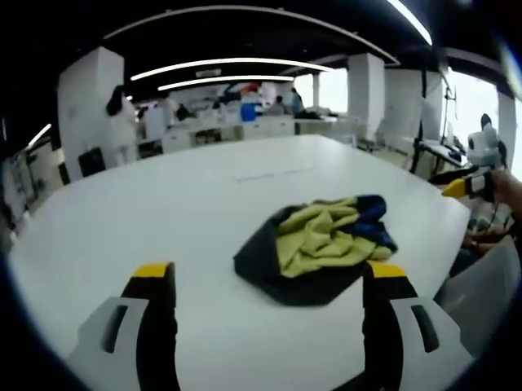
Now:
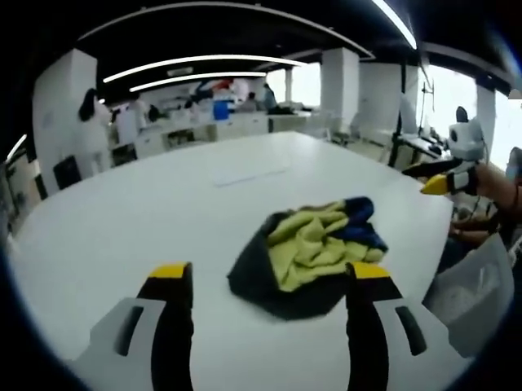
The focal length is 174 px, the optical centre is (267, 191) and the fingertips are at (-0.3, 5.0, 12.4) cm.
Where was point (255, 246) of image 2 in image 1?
[264, 233]
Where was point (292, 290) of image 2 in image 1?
[294, 276]
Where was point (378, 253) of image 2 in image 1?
[386, 251]
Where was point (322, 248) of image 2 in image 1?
[330, 240]
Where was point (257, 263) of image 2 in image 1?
[264, 249]
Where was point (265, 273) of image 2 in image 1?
[270, 259]
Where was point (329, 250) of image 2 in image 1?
[336, 243]
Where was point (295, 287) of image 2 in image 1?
[298, 274]
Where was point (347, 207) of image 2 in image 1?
[359, 203]
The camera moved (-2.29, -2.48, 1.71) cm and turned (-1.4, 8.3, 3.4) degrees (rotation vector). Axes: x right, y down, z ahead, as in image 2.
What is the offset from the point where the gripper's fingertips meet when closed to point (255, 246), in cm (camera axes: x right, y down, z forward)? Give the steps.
Match in image 1: (264, 233)
Lens distortion: too large to triangulate
Depth by eye ≈ 26.3 cm
Right of the camera ≈ -1.8 cm
Down from the camera ≈ 8.7 cm
Offset = (right, down, depth) - fingertips = (-1.8, 8.7, 26.3) - (-0.3, 5.0, 12.4) = (-1.5, 3.7, 13.9) cm
If I closed now, would that point be between the fingertips? no
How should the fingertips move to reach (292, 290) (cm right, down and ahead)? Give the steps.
Match in image 1: (294, 276)
Lens distortion: too large to triangulate
Depth by eye ≈ 22.2 cm
Right of the camera ≈ 3.7 cm
Down from the camera ≈ 14.5 cm
Offset = (right, down, depth) - fingertips = (3.7, 14.5, 22.2) - (-0.3, 5.0, 12.4) = (4.0, 9.5, 9.8) cm
If I closed now, would that point be between the fingertips? no
